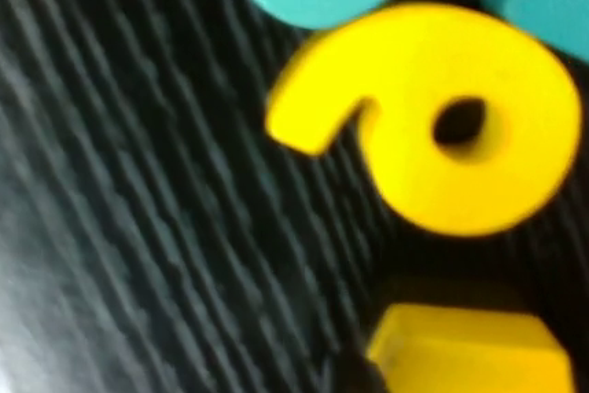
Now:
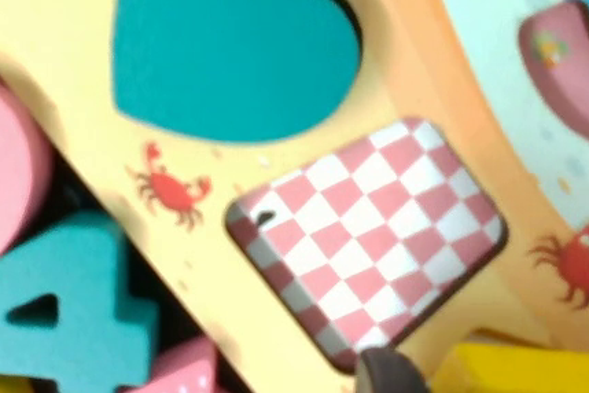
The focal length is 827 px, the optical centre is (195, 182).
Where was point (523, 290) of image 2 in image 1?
out of view
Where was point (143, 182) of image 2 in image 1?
out of view
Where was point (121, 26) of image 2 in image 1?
out of view
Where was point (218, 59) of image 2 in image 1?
out of view
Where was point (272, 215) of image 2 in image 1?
out of view
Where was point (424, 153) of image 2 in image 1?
out of view
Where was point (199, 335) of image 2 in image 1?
out of view
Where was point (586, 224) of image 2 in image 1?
out of view
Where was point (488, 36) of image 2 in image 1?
out of view
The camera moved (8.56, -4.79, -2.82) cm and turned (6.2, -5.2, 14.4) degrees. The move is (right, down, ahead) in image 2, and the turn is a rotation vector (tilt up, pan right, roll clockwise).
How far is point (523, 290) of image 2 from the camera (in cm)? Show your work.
In image 1: out of view, so can't triangulate
Depth by eye ≈ 12.6 cm
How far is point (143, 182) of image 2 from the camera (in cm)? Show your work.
In image 1: out of view, so can't triangulate
Depth by eye ≈ 12.8 cm
